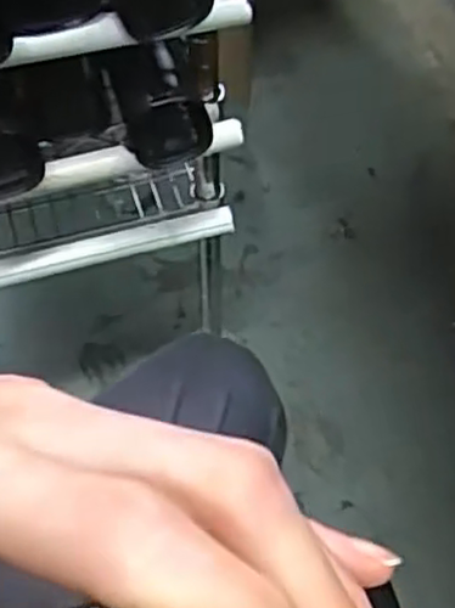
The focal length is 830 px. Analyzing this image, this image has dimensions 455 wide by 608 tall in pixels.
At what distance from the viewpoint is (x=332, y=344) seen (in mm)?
1130

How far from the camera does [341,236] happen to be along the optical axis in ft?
4.035

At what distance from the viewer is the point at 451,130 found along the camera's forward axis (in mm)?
1289

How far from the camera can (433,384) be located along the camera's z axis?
1.074 m

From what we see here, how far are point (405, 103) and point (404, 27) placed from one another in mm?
180

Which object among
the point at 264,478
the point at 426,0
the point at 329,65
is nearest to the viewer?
the point at 264,478

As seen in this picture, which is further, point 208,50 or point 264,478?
point 208,50

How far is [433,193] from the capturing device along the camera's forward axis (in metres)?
1.236

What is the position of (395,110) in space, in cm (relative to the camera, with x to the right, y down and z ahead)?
(26.5, -30.5, 128.7)

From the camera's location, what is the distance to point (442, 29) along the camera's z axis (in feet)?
4.449

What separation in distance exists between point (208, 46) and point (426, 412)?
0.594 m

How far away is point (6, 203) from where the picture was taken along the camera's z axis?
65.3 cm

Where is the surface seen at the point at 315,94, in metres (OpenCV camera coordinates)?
(0.143, -0.340, 1.327)

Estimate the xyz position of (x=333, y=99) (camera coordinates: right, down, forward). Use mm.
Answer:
(171, -330, 1318)

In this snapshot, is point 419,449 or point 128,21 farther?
point 419,449

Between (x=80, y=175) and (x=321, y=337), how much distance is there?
533 millimetres

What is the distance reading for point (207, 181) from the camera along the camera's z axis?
0.793 meters

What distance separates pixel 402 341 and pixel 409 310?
0.051 meters

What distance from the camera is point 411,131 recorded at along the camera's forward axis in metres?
1.282

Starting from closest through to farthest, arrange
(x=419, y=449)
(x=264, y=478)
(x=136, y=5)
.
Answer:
(x=264, y=478) < (x=136, y=5) < (x=419, y=449)

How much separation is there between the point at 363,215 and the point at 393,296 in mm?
144

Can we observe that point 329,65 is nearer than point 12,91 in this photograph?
No

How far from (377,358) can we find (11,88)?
65.2 centimetres
